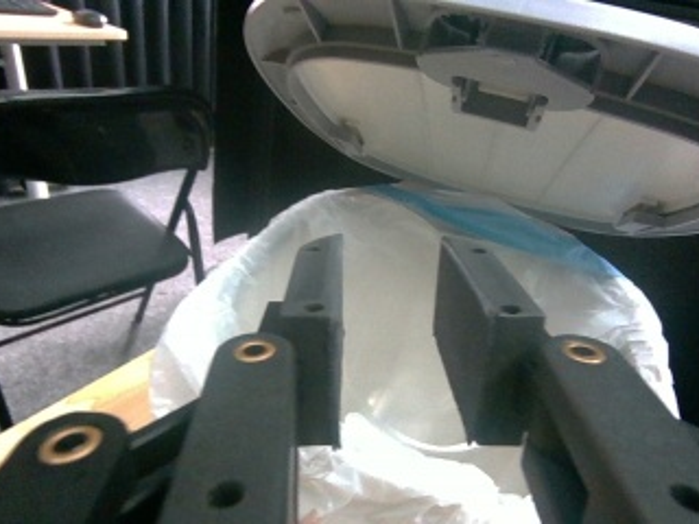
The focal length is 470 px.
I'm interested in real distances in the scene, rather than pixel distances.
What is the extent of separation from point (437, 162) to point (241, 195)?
1178 millimetres

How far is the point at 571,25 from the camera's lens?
96mm

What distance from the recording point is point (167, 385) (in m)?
0.154

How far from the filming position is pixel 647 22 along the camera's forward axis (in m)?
0.094

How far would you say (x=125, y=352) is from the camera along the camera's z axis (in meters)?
1.229

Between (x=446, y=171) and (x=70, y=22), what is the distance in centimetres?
134.1

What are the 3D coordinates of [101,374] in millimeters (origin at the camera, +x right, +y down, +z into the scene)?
(-615, 279, 1162)

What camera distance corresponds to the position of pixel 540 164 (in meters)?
0.217

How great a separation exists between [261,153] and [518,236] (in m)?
1.084

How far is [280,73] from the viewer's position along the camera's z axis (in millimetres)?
186

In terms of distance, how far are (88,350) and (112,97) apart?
822mm

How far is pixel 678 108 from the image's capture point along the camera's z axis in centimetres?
12.4

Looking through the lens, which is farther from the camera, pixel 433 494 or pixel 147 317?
pixel 147 317

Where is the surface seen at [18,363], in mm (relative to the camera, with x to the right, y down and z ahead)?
(-810, 249, 1142)

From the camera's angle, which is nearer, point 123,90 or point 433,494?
point 433,494

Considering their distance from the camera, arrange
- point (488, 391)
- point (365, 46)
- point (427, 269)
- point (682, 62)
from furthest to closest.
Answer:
1. point (427, 269)
2. point (365, 46)
3. point (682, 62)
4. point (488, 391)

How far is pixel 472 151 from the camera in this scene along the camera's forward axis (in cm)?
22.7
